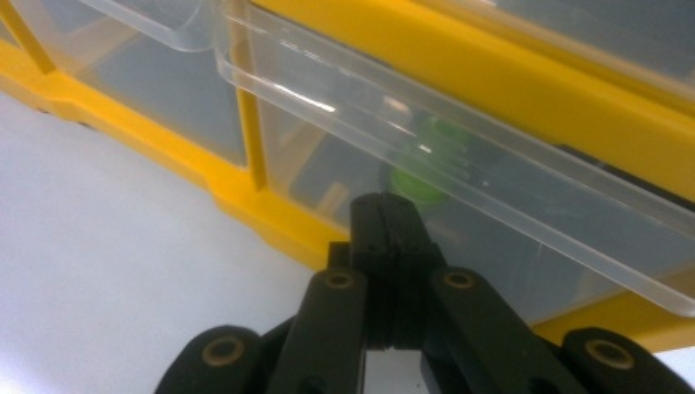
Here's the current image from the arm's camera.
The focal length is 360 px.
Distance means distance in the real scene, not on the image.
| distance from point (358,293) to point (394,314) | 15 millimetres. |
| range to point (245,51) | 85 millimetres. |
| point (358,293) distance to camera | 66 millimetres. |
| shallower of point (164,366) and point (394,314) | Point (394,314). |
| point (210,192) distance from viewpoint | 154 millimetres. |
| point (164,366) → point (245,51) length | 117 millimetres. |
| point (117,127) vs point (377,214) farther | Point (117,127). |
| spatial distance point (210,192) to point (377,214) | 90 millimetres. |
